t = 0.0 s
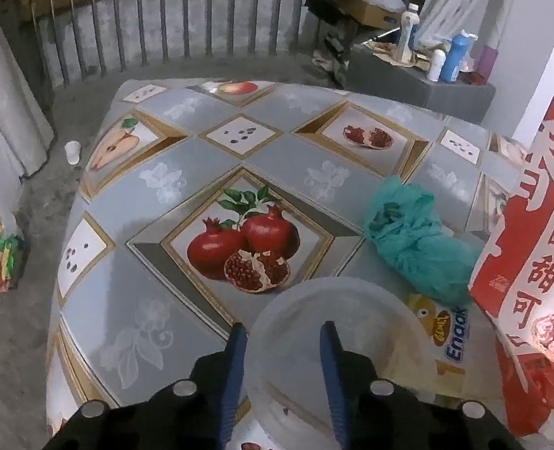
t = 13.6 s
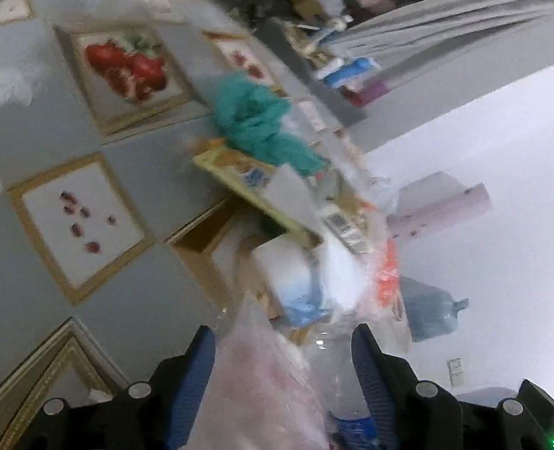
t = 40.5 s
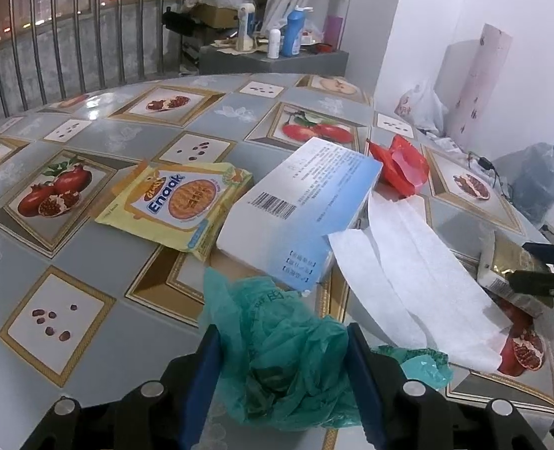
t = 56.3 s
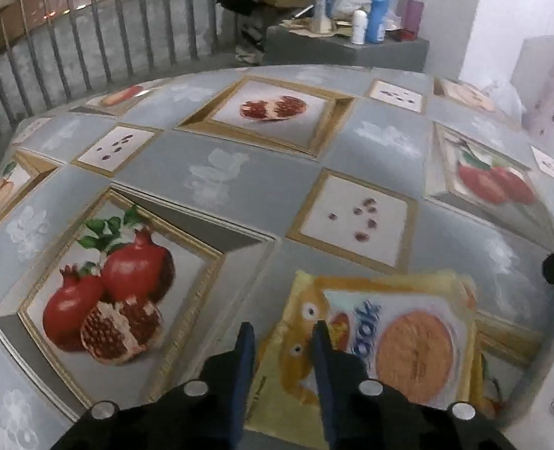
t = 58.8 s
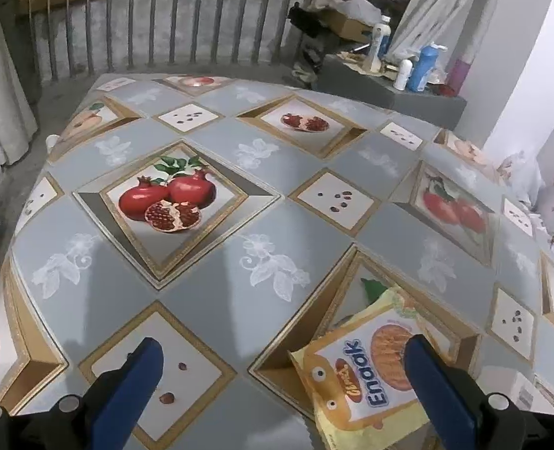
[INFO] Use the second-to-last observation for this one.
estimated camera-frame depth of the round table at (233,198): 188 mm
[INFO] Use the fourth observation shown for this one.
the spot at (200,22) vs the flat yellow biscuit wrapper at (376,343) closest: the flat yellow biscuit wrapper at (376,343)
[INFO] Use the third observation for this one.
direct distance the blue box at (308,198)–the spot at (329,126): 205 mm
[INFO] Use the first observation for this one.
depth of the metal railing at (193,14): 1612 mm
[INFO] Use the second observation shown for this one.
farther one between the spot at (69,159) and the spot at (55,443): the spot at (69,159)
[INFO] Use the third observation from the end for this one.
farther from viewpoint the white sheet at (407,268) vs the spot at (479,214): the spot at (479,214)
